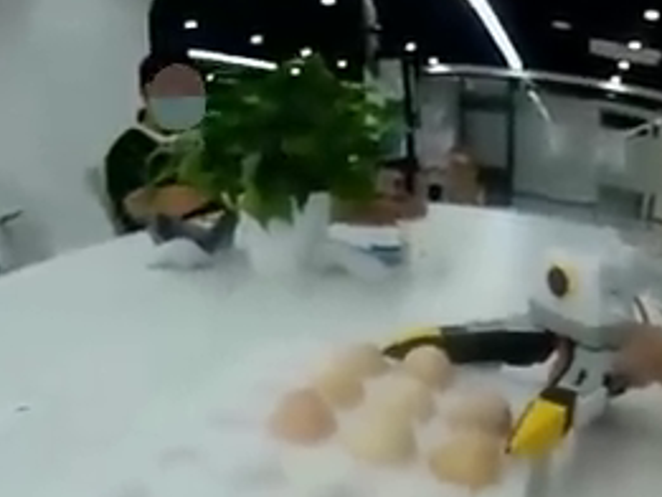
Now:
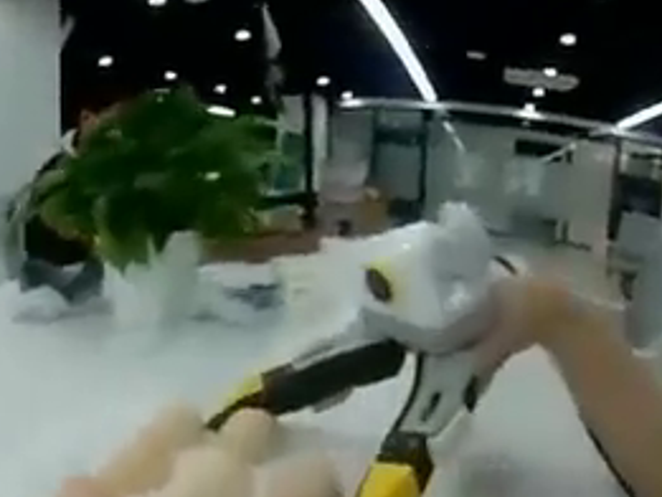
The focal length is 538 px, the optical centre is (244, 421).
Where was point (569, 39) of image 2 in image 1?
[653, 14]
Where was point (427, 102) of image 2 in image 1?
[513, 71]
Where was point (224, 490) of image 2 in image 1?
[418, 406]
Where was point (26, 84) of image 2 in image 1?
[116, 47]
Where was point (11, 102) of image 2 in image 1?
[102, 65]
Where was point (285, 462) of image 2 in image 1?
[461, 392]
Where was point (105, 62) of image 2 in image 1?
[190, 25]
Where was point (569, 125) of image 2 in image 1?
[654, 99]
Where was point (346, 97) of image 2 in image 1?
[432, 63]
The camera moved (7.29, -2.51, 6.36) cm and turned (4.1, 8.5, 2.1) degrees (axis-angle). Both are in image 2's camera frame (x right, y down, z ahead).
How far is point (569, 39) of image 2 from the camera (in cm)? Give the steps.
Same point in image 1: (653, 14)
Lens distortion: too large to triangulate
Depth ≈ 322.6 cm
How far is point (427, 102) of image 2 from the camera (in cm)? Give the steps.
Same point in image 1: (513, 71)
Lens distortion: too large to triangulate
Depth ≈ 477.8 cm
